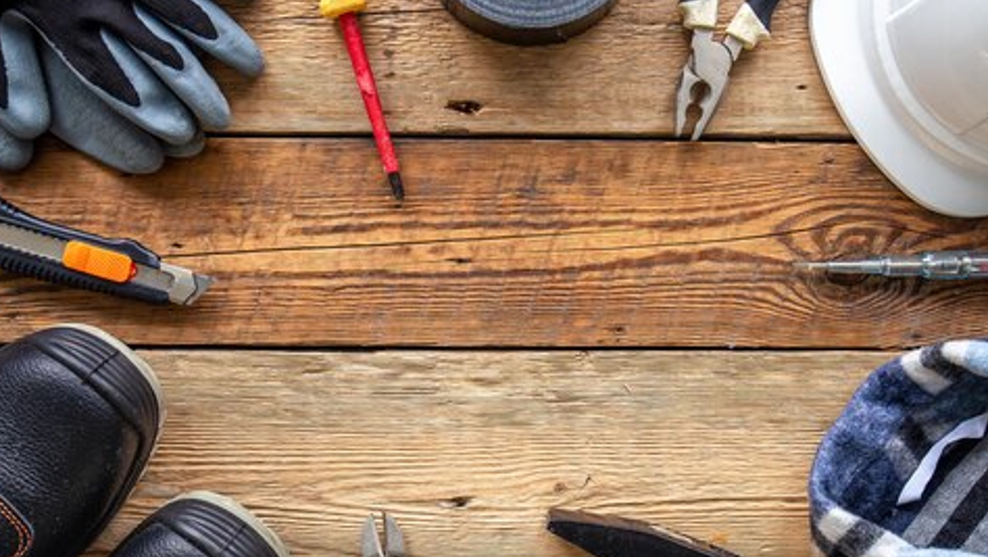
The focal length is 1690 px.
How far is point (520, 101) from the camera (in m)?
0.90
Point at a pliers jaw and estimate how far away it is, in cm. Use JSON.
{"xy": [705, 80], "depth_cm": 88.9}
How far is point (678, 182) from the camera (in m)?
0.91
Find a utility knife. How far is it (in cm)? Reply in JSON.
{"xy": [40, 243], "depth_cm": 87.5}
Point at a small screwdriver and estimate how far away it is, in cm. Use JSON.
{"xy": [945, 265], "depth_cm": 89.4}
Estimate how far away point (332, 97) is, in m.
0.90
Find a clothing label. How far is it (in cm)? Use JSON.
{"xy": [939, 451], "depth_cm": 88.5}
